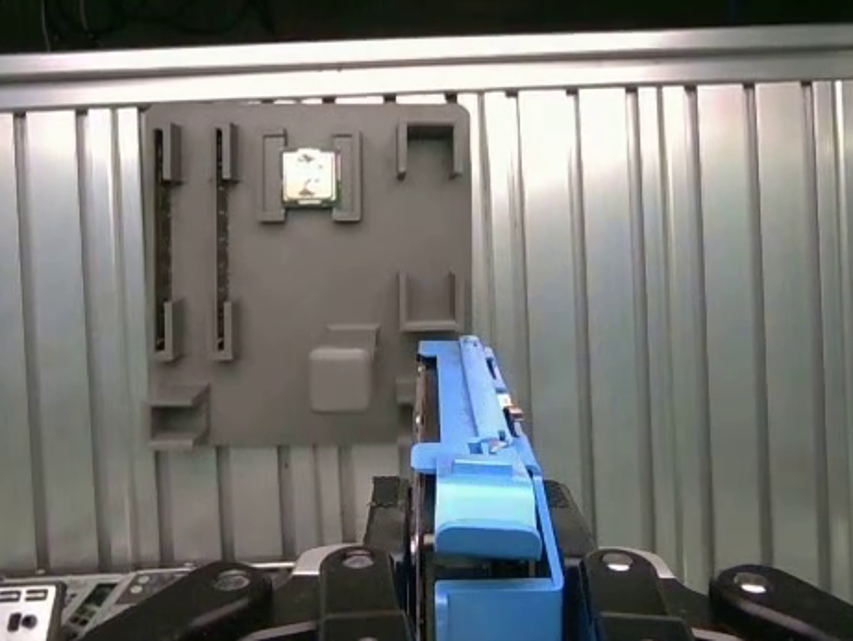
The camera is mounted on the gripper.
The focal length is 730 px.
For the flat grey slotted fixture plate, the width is 19.9 cm.
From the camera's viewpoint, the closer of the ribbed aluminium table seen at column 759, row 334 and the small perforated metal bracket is the small perforated metal bracket.
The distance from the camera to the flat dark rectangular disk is 19.1 cm.
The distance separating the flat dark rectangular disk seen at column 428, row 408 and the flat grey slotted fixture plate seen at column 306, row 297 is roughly 28.4 cm.
